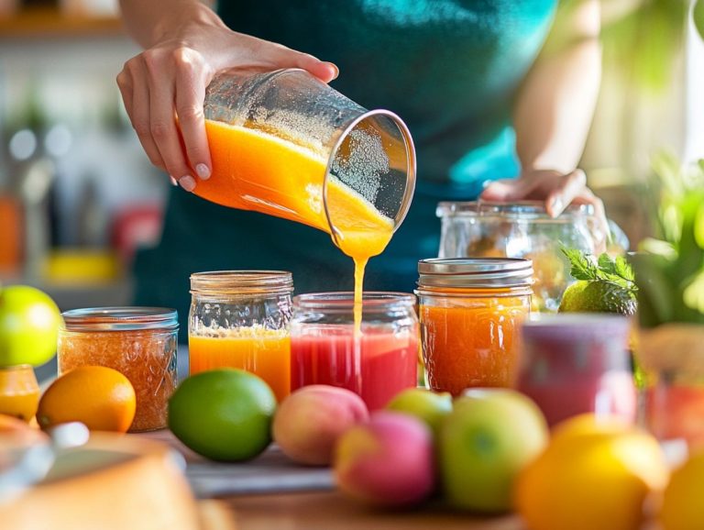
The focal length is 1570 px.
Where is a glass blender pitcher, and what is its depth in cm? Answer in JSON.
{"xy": [306, 153], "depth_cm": 107.4}
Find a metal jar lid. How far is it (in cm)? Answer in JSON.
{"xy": [475, 272], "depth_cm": 109.7}
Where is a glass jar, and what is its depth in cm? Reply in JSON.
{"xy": [521, 239], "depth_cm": 126.8}
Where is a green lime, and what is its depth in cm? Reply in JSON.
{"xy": [223, 414], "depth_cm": 95.0}
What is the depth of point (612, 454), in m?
0.80
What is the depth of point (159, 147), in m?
1.14
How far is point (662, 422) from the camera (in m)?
0.91
